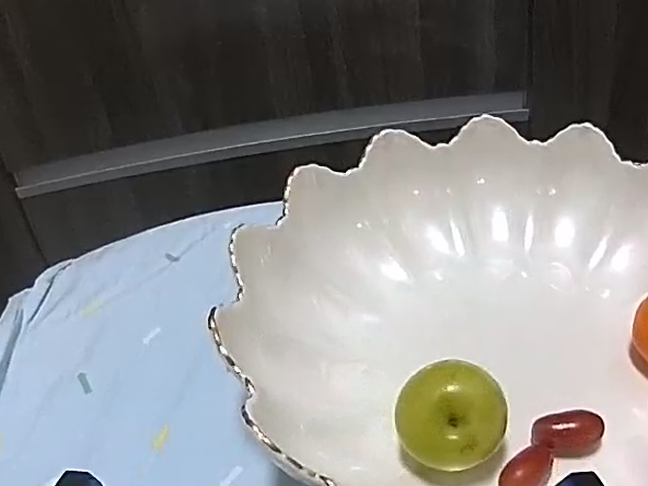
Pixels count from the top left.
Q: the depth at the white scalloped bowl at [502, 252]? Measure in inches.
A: The depth is 15.4 in.
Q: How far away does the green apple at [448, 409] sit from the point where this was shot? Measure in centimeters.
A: About 26.4 cm.
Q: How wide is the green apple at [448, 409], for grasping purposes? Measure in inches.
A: Something like 1.8 in.
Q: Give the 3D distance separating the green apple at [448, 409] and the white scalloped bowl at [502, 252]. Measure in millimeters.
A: My estimate is 157 mm.
